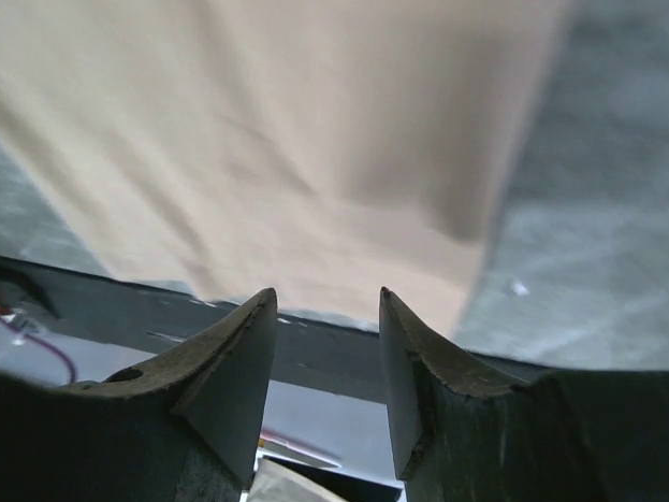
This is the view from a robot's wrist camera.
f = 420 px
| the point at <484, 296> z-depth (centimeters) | 20 |
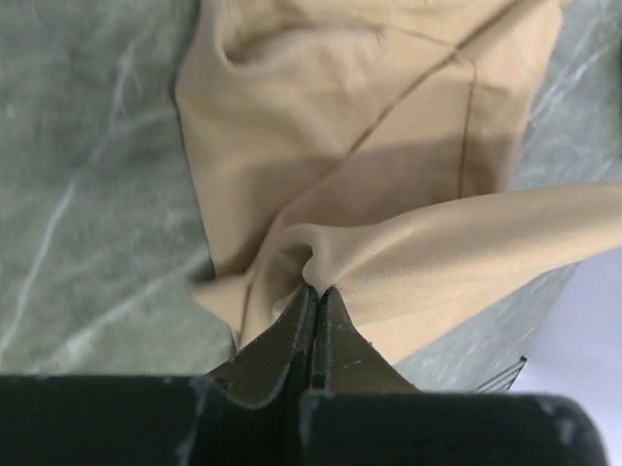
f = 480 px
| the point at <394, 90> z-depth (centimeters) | 23 |
